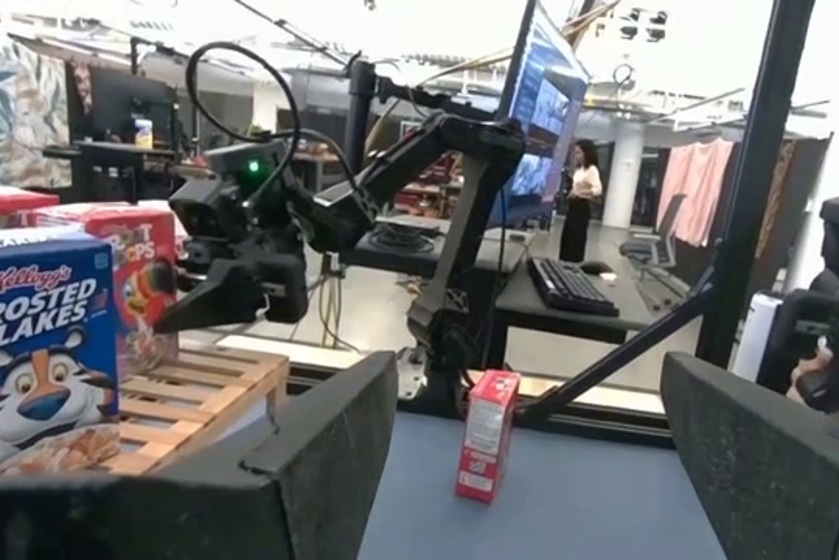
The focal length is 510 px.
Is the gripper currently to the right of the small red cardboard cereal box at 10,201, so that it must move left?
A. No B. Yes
B
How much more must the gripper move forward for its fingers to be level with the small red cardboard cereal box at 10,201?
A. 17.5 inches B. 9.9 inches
B
